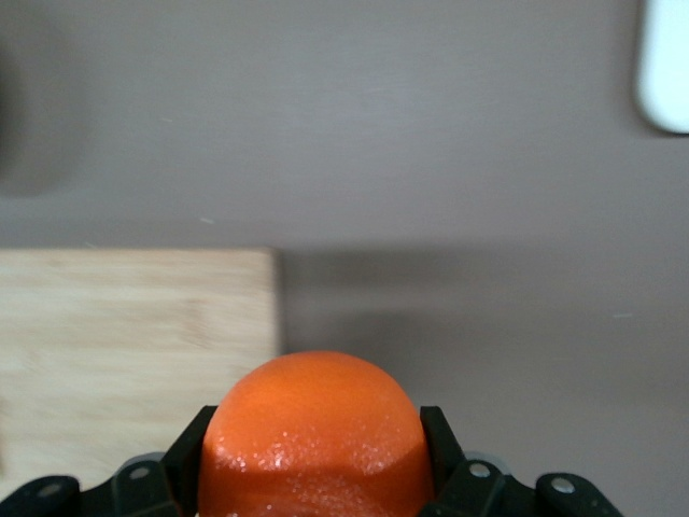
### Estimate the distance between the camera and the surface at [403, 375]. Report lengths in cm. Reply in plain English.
Somewhere near 31.5 centimetres.

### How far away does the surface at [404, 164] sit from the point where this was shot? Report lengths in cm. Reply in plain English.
I'd say 28.7 centimetres.

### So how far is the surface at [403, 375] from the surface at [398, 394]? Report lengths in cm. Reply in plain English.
approx 18.7 centimetres

